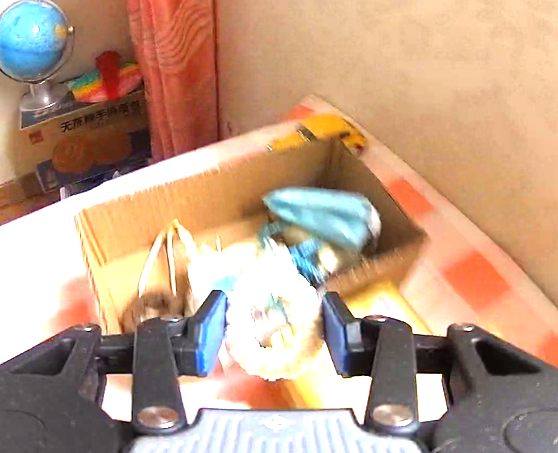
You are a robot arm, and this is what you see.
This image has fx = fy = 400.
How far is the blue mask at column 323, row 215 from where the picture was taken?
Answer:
30.5 centimetres.
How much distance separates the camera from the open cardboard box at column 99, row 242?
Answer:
29.8 centimetres.
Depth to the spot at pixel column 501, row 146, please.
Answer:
31.9 centimetres.
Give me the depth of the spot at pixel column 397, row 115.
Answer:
42.3 centimetres.
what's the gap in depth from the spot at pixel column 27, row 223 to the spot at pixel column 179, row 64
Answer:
38.7 centimetres.
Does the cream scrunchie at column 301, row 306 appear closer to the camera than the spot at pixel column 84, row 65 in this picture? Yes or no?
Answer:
Yes.
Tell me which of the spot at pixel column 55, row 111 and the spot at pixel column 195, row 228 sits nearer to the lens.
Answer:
The spot at pixel column 195, row 228.
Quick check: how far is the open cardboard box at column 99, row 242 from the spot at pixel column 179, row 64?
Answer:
55.4 centimetres.
